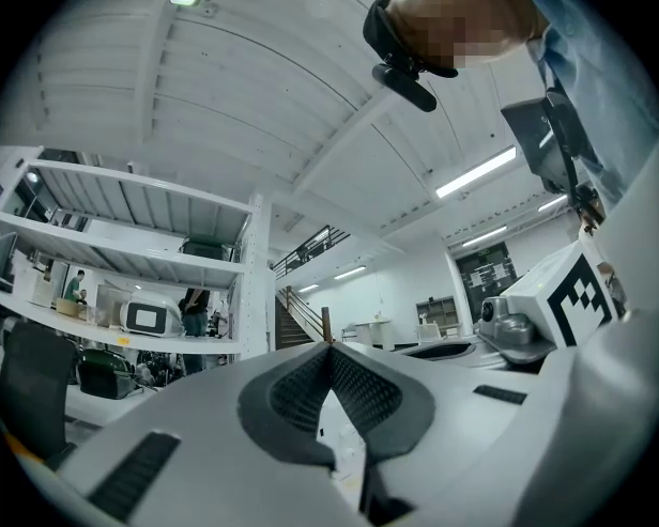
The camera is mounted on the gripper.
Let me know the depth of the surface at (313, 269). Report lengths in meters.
4.65 meters
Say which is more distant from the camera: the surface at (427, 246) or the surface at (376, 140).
the surface at (427, 246)
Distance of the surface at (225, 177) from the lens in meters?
1.51 meters
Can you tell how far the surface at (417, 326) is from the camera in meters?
2.92 meters
